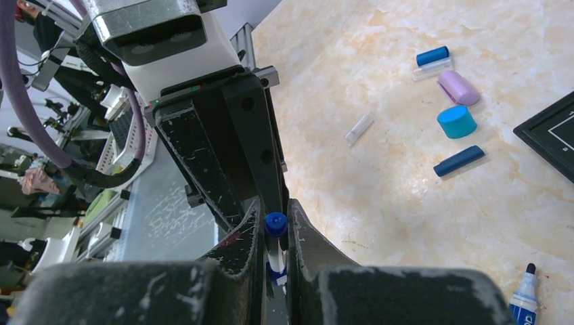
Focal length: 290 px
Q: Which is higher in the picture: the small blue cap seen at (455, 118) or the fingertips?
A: In the picture, the small blue cap seen at (455, 118) appears higher than the fingertips.
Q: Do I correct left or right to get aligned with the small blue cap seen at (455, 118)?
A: The small blue cap seen at (455, 118)? right.
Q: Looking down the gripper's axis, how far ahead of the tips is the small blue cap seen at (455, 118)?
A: Looks like 11.6 cm.
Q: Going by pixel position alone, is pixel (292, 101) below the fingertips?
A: No.
